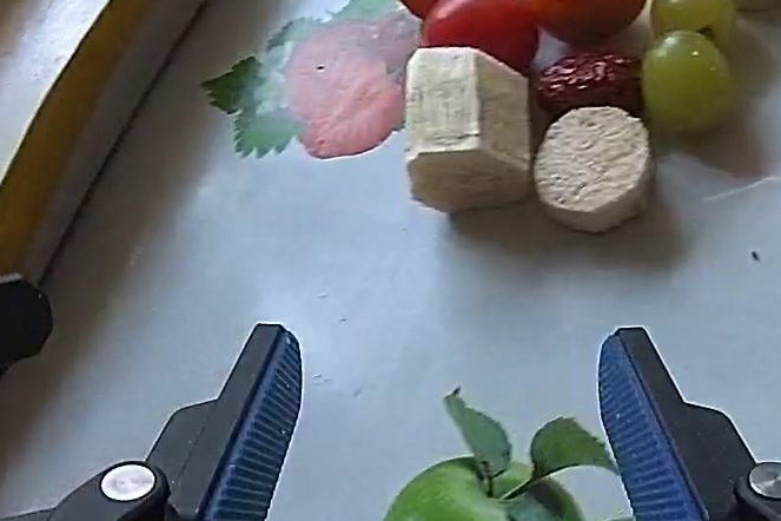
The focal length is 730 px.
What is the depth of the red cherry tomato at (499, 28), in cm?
21.2
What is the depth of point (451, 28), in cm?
20.2
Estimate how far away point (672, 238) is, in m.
0.172
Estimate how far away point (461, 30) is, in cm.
20.1
